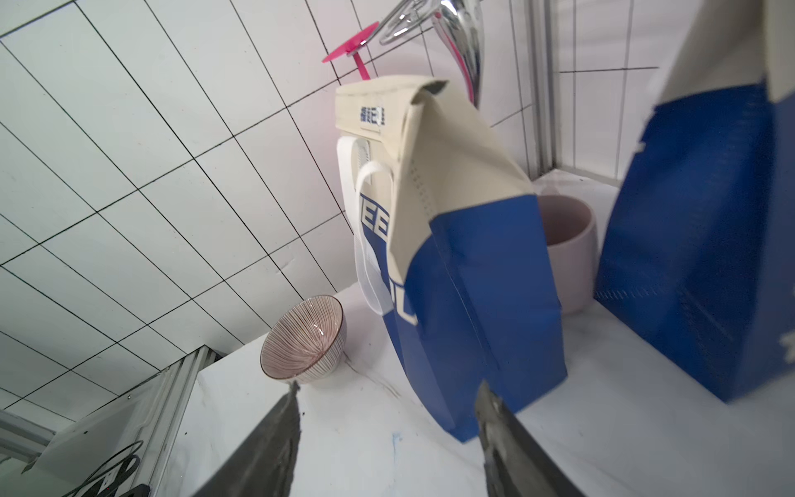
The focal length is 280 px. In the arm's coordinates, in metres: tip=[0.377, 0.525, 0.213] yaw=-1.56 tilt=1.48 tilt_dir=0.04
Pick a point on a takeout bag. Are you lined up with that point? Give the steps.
Takeout bag: at (697, 276)
Going straight down, the gripper lands: below the image
Gap right in the image ≈ 0.188 m
Gap up in the image ≈ 0.094 m
Image right, in the arm's axes = (cos(yaw), sin(yaw)) = (cos(-1.56), sin(-1.56)) = (0.011, -1.000)
Image up, in the arm's axes = (-sin(yaw), cos(yaw)) = (1.000, 0.011)
Move = gap right × image right + gap up × image up = 0.188 × (0.011, -1.000) + 0.094 × (1.000, 0.011) = (0.096, -0.187) m
New position = tip + move = (0.377, 0.525) + (0.096, -0.187) = (0.473, 0.338) m
Length of the move = √(0.096² + (-0.187)²) = 0.210 m
Lined up (within 0.02 m)? 0.210 ≥ 0.02, so no
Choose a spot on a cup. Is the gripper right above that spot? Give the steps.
Cup: at (567, 214)
Going straight down, the gripper lands: below the image
Gap right in the image ≈ 0.168 m
Gap up in the image ≈ 0.214 m
Image right, in the arm's axes = (cos(yaw), sin(yaw)) = (cos(-1.56), sin(-1.56)) = (0.011, -1.000)
Image up, in the arm's axes = (-sin(yaw), cos(yaw)) = (1.000, 0.011)
Move = gap right × image right + gap up × image up = 0.168 × (0.011, -1.000) + 0.214 × (1.000, 0.011) = (0.216, -0.166) m
New position = tip + move = (0.377, 0.525) + (0.216, -0.166) = (0.593, 0.359) m
Length of the move = √(0.216² + (-0.166)²) = 0.272 m
Lined up (within 0.02 m)? 0.272 ≥ 0.02, so no
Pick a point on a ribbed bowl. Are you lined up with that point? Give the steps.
Ribbed bowl: at (304, 342)
Going straight down, the gripper lands: below the image
Gap right in the image ≈ -0.183 m
Gap up in the image ≈ 0.211 m
Image right, in the arm's axes = (cos(yaw), sin(yaw)) = (cos(-1.56), sin(-1.56)) = (0.011, -1.000)
Image up, in the arm's axes = (-sin(yaw), cos(yaw)) = (1.000, 0.011)
Move = gap right × image right + gap up × image up = -0.183 × (0.011, -1.000) + 0.211 × (1.000, 0.011) = (0.209, 0.185) m
New position = tip + move = (0.377, 0.525) + (0.209, 0.185) = (0.586, 0.710) m
Length of the move = √(0.209² + 0.185²) = 0.279 m
Lined up (within 0.02 m)? 0.279 ≥ 0.02, so no
